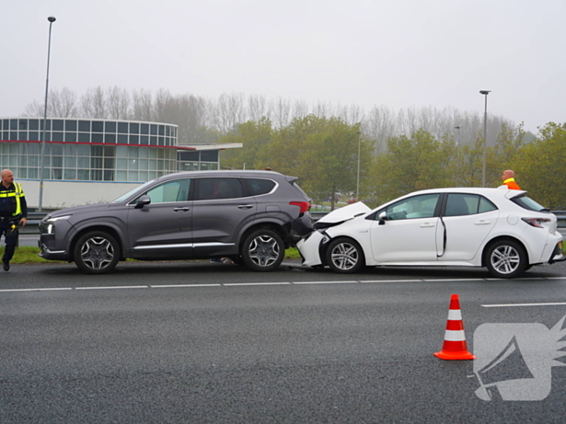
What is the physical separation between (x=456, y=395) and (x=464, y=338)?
1.11m

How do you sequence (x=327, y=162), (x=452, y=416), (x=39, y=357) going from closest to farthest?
(x=452, y=416) → (x=39, y=357) → (x=327, y=162)

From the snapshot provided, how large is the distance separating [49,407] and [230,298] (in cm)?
490

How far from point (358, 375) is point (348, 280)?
578 cm

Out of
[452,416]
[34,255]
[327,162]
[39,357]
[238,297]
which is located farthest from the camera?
[327,162]

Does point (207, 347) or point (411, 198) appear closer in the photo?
point (207, 347)

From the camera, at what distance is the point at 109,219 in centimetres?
1222

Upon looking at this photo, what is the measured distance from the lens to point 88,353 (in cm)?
658

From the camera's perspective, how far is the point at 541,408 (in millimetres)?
4954

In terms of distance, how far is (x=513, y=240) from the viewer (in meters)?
11.6

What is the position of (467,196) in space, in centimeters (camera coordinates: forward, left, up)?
(1199, -316, 27)

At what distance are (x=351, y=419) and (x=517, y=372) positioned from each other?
6.05 ft

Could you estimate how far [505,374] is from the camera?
5771 millimetres

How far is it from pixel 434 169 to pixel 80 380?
58774mm

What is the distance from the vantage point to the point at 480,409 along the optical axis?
494 cm

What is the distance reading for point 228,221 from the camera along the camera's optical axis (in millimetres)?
12472

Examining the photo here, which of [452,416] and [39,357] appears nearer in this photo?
[452,416]

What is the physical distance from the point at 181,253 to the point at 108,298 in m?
2.65

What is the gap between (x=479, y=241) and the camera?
460 inches

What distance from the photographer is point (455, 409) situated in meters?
4.93

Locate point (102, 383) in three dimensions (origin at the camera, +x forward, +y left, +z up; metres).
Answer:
(5.57, 1.43, -1.36)

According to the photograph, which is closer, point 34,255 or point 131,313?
point 131,313

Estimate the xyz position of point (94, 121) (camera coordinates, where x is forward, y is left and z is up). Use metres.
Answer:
(56.17, 15.05, 7.20)
